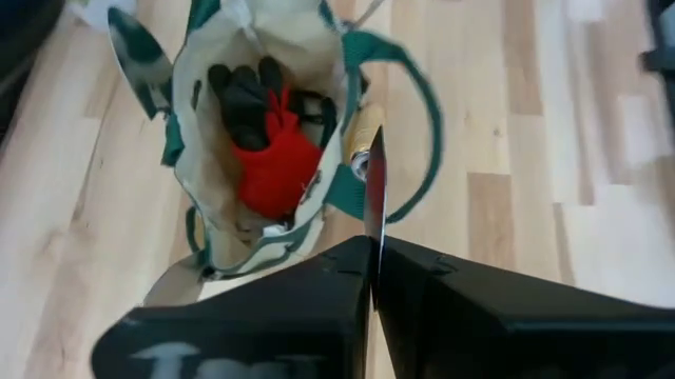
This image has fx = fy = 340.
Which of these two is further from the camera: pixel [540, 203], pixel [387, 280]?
Pixel [540, 203].

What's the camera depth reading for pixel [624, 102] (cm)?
~39.0 centimetres.

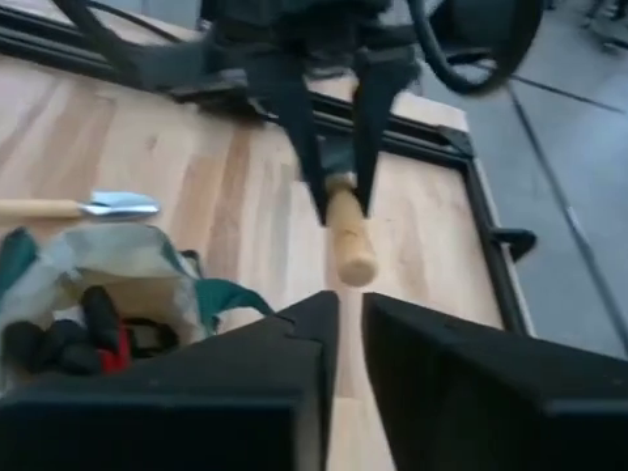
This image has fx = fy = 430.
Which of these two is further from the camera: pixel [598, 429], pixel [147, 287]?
Pixel [147, 287].

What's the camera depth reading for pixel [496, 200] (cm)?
~219.6 centimetres.

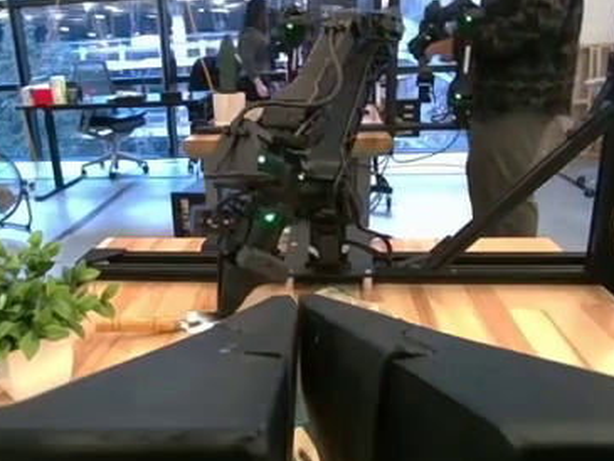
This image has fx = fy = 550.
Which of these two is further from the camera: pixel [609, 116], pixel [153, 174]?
Pixel [153, 174].

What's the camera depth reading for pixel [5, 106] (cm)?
~440.3 centimetres.

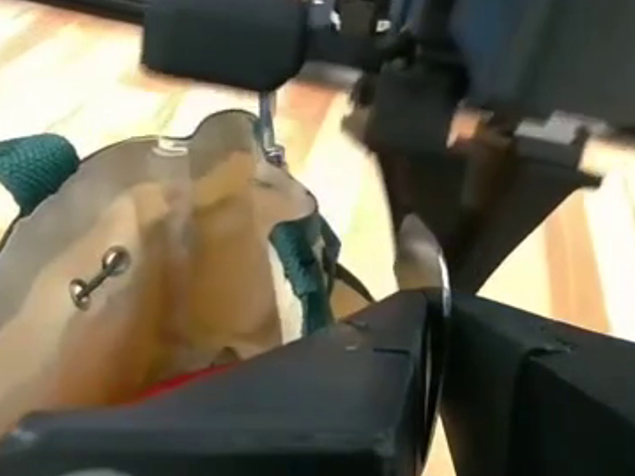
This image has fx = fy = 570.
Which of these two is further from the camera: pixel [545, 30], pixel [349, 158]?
Pixel [349, 158].

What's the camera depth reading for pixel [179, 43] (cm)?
~14.0 centimetres.

